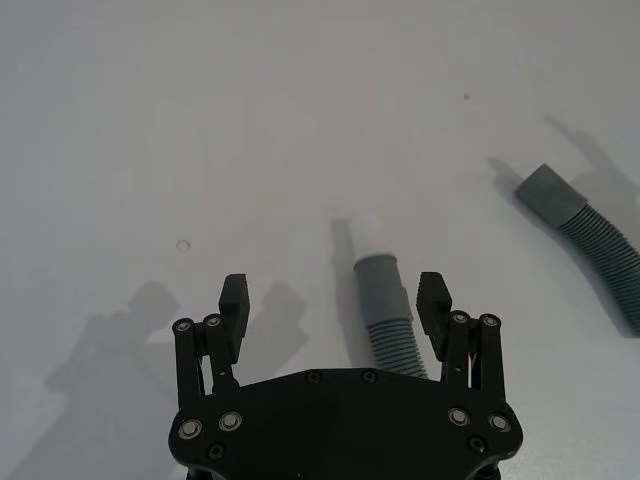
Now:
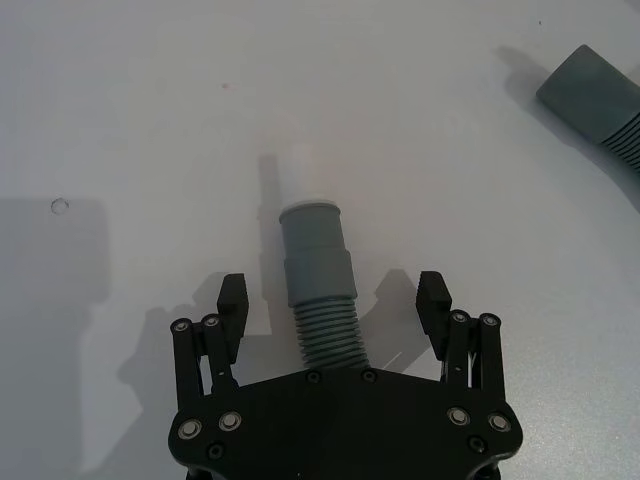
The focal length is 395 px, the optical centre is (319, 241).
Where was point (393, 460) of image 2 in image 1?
on the gripper
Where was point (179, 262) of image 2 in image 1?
[276, 294]
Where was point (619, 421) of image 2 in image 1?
[586, 419]
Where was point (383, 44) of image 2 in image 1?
[411, 149]
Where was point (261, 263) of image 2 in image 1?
[336, 298]
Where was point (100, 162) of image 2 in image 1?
[214, 216]
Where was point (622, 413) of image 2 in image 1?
[587, 414]
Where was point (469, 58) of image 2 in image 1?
[469, 163]
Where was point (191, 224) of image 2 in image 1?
[284, 266]
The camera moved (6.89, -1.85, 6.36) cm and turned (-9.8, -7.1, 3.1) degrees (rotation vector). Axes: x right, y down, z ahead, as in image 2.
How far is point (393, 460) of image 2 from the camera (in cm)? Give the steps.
Match in image 1: it moves with the camera, so can't triangulate
Depth ≈ 8.7 cm
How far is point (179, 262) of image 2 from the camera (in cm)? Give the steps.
Match in image 1: (276, 294)
Lens distortion: small
Corrected for the turn = (276, 294) rotated by (9.8, 7.1, -3.1) degrees = (326, 227)
Shift in x = 326 - 179 = 147 px
Pixels from centre = 326 - 319 = 7 px
Depth = (focal length · move right - pixels from centre · move ahead) / shift = (395 · 6.89 - 7 · 6.36) / 147 = (2721.55 - 44.52) / 147 = 2677.03 / 147 = 18.2 cm
